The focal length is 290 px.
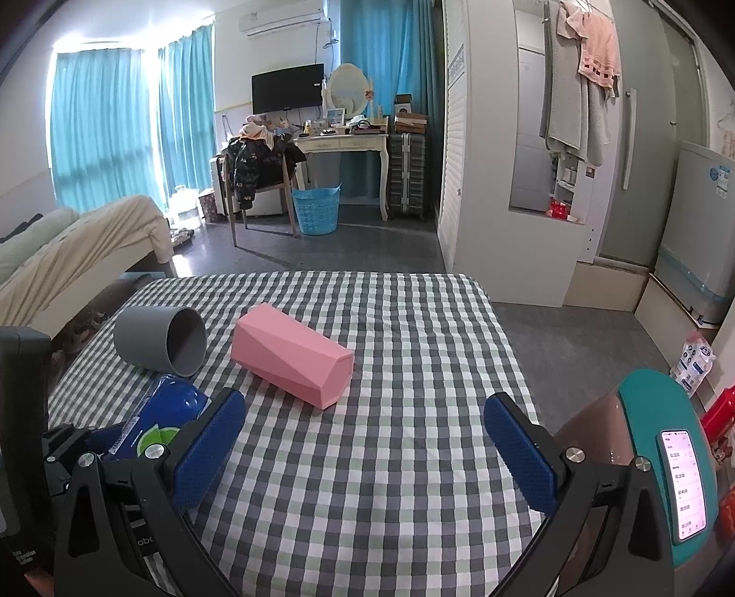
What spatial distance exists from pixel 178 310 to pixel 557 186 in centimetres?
126.9

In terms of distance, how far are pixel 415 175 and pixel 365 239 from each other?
2.188 ft

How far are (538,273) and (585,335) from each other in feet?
1.220

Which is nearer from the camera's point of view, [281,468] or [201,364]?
[281,468]

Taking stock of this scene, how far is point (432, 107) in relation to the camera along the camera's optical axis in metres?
1.987

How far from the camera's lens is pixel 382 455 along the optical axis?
7.50 inches

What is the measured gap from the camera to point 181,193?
2214 millimetres

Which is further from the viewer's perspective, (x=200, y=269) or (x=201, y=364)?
(x=200, y=269)

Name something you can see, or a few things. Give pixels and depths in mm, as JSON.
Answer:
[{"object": "checked worktop", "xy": [366, 461], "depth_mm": 187}]

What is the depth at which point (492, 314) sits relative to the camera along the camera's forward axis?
33.6cm

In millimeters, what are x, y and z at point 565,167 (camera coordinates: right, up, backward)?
(792, 534, -867)

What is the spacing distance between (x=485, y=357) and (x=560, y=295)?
1.220 metres

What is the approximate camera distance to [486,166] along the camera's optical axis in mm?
936

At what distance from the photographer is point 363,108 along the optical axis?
2.079 meters

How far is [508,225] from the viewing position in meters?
1.040

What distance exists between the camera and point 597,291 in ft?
3.731

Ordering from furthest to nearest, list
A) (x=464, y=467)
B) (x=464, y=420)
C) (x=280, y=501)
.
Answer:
(x=464, y=420) > (x=464, y=467) > (x=280, y=501)

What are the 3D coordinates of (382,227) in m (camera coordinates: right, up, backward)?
(0.112, 0.534, -2.114)
